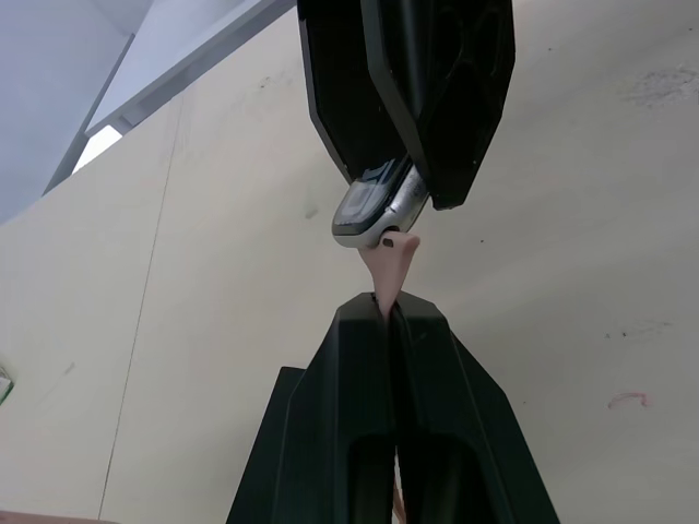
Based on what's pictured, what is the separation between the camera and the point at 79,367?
306 mm

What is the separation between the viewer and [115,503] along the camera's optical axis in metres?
0.21

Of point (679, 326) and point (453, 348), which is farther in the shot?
point (679, 326)

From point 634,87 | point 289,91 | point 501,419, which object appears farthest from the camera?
point 289,91

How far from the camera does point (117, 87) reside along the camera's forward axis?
2.970 feet

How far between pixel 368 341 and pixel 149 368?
233mm

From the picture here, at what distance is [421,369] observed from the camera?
66mm

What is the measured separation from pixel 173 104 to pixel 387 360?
54.0 cm

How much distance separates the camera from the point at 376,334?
2.86 inches

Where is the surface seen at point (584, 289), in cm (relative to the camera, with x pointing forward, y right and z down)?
(14.3, 7.8, 0.9)

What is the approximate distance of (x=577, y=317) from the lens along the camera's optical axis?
5.51 inches

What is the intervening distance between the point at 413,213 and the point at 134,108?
2.923 feet

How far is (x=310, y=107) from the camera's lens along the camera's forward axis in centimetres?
11.2

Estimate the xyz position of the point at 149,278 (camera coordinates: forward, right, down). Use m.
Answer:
(0.320, -0.151, 0.013)

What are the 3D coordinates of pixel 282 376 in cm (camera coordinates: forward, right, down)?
(7.6, -1.2, 2.0)

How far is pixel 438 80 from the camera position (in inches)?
2.95

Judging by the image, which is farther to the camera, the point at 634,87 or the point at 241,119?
the point at 241,119

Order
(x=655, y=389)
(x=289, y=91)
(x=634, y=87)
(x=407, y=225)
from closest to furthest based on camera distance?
1. (x=407, y=225)
2. (x=655, y=389)
3. (x=634, y=87)
4. (x=289, y=91)

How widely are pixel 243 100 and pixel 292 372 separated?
1.240ft

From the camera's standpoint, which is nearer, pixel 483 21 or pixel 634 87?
pixel 483 21

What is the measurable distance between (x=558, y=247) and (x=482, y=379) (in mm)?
106

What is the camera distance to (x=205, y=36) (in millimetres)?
735

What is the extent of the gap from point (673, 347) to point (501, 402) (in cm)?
9.1
